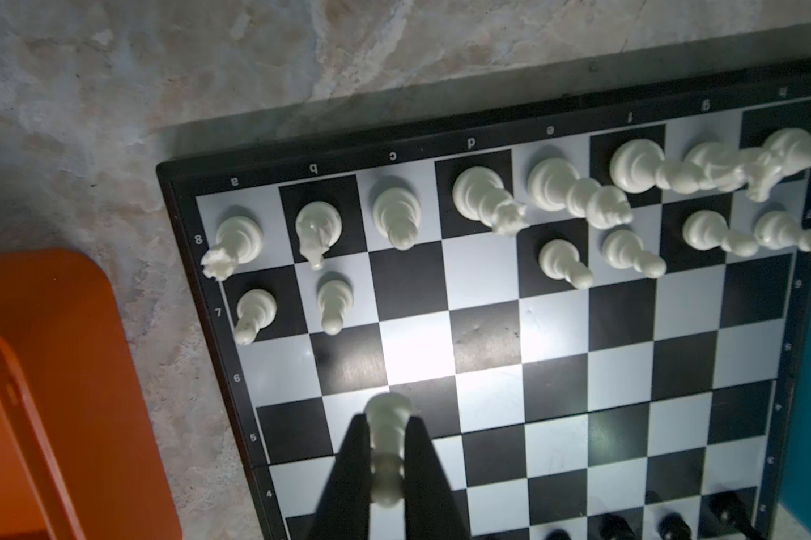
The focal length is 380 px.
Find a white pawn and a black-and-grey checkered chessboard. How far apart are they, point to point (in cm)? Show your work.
White pawn: at (708, 234), depth ≈ 15.8 cm
Black-and-grey checkered chessboard: at (606, 398), depth ≈ 18.7 cm
Offset in the image plane ≈ 8.1 cm
Depth offset = 18.7 − 15.8 = 2.9 cm
Straight-line distance = √(offset in the image plane² + depth offset²) = √(8.1² + 2.9²) = 8.6 cm
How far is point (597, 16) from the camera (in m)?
0.158
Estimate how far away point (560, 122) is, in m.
0.152
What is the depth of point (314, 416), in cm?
18.2
